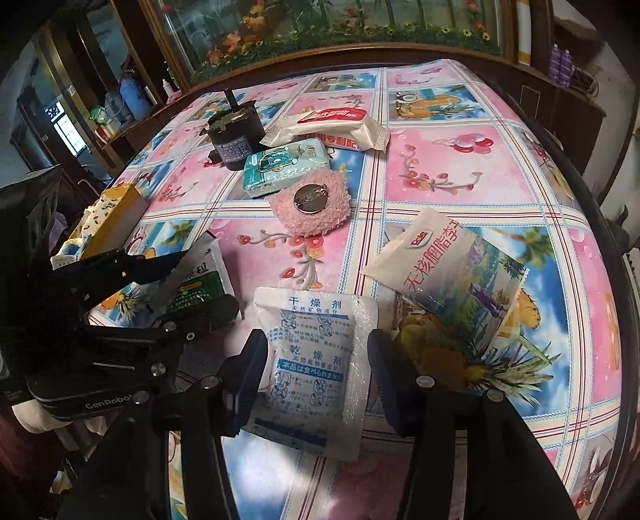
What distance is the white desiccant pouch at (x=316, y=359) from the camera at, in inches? Roughly 4.6 in.
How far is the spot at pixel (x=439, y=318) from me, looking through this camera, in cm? Estimated at 11.3 cm.
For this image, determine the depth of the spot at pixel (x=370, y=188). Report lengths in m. It's about 0.184 m away.
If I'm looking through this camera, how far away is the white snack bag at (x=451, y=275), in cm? About 11.7 cm.
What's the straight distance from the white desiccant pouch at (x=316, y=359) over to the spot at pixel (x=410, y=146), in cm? Estimated: 20.6 cm.
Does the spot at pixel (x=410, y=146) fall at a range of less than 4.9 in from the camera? no
